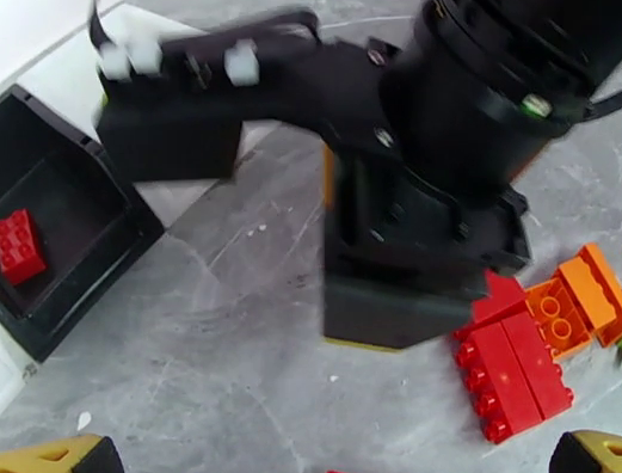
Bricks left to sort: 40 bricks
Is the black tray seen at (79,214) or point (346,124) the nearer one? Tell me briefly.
That would be point (346,124).
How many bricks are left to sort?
There are 40 bricks left to sort.
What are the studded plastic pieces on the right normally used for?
They are normally used for building toy structures by connecting them together.
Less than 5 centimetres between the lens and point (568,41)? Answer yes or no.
no
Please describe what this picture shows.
The picture shows a black robotic device above a grey marbled surface, with red and orange toy bricks to the right and a black container holding a red brick to the left.
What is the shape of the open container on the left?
The open container appears to be rectangular.
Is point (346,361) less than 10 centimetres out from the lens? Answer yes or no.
no
